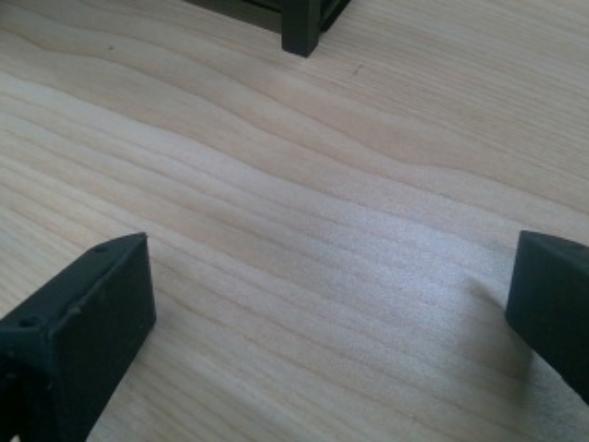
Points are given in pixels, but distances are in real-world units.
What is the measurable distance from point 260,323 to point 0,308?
58 mm

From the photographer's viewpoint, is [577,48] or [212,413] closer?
[212,413]

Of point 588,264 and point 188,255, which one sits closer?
point 588,264

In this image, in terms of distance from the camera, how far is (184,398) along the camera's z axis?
0.08 meters

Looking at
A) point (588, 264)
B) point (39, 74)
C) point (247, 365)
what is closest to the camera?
point (588, 264)

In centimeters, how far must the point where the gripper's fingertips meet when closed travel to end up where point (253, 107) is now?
4.4

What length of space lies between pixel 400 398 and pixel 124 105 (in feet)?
0.35

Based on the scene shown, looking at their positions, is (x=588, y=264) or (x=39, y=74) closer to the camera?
(x=588, y=264)

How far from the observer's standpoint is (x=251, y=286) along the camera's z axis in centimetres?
9.0

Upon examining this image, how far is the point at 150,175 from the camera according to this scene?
10.5 cm

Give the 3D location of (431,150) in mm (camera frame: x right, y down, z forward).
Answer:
(37, -19, 109)

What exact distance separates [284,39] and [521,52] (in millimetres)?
76

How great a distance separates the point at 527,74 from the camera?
124mm

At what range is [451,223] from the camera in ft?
0.32

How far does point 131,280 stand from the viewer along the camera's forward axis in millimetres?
68

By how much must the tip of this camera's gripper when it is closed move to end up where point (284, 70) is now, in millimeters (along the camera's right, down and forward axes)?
(-11, -53, 11)

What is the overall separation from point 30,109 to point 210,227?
69mm

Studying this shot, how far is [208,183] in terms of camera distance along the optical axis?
0.340ft

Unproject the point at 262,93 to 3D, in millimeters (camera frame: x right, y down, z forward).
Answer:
(-10, -38, 119)

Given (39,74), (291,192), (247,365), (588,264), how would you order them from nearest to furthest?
(588,264), (247,365), (291,192), (39,74)

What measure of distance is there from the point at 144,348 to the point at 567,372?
0.08 metres

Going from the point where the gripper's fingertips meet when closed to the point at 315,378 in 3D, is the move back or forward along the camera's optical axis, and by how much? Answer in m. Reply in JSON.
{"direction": "back", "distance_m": 0.032}

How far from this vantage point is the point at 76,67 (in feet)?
0.41

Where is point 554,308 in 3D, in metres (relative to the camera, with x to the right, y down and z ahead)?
(0.043, 0.015, 0.067)

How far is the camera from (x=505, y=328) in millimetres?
86

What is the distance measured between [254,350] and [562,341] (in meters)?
0.06

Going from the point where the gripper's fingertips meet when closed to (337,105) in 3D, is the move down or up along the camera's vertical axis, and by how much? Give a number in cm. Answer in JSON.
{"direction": "up", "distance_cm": 4.0}
